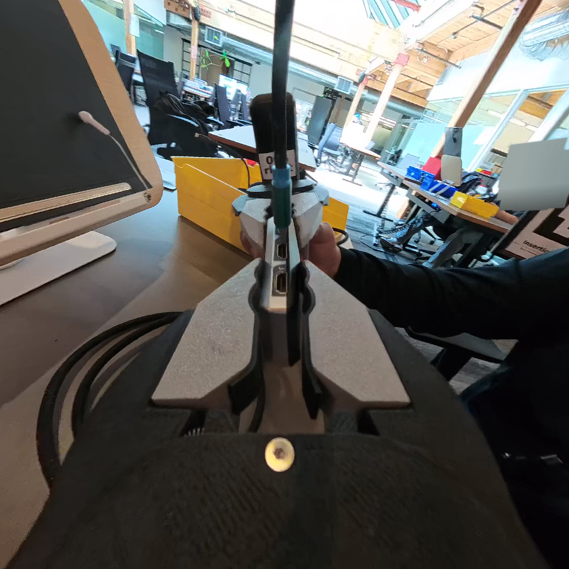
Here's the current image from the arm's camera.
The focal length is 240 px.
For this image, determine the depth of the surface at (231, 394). ~0.068 m
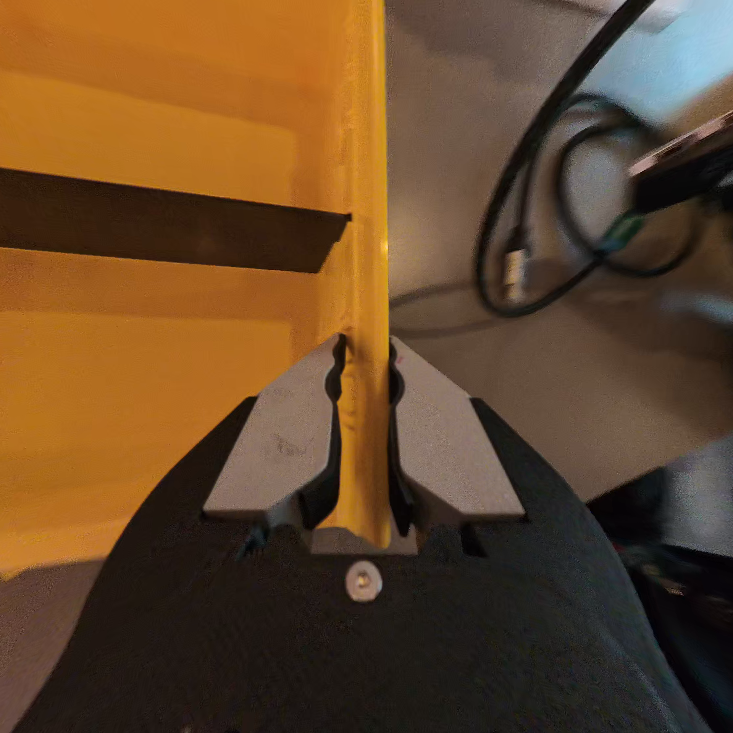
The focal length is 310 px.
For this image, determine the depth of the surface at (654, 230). ~0.294 m
